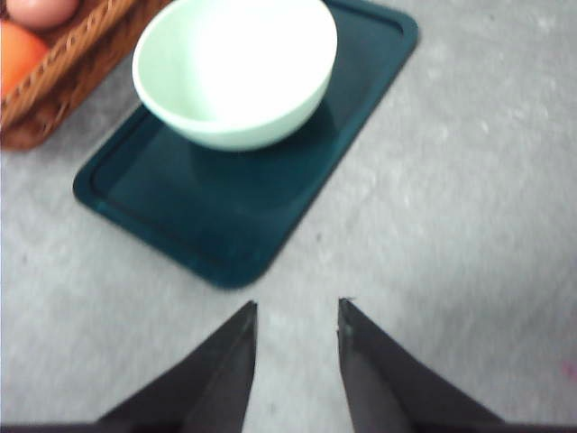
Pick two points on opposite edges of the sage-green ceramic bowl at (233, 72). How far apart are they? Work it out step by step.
Physical size ~ 12.5 cm
Opposite edges: (132, 75), (330, 75)
Size in pixels = 330 - 132 = 198 px
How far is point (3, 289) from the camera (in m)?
0.276
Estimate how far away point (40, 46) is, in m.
0.310
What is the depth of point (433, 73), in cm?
31.6
